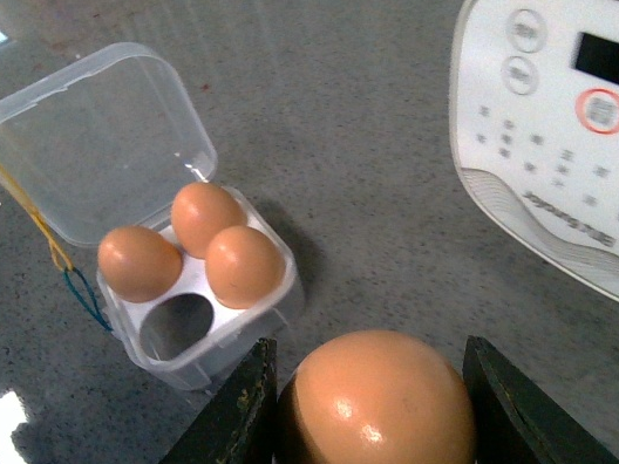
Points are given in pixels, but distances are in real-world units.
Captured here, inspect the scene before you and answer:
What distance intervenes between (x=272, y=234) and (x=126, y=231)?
0.08 m

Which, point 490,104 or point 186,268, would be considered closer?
point 490,104

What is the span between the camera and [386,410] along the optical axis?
0.259 ft

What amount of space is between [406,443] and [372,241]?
0.22 m

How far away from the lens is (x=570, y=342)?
0.23 metres

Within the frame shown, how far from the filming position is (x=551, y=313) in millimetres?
237

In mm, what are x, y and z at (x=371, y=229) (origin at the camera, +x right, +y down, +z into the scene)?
(40, -2, 303)

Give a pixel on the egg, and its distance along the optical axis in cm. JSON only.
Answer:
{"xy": [374, 429], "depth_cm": 7.8}

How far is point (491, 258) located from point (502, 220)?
29 mm

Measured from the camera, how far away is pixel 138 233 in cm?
26.8

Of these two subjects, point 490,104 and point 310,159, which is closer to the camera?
point 490,104

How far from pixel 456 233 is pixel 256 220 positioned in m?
0.12

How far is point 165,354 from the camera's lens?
24.1 centimetres

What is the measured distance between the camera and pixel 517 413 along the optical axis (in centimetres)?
7.3

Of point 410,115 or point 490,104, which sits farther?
point 410,115

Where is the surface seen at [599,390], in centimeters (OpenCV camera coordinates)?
(13.4, 7.4, 20.8)

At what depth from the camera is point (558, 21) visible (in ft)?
0.52

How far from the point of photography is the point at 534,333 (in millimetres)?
233
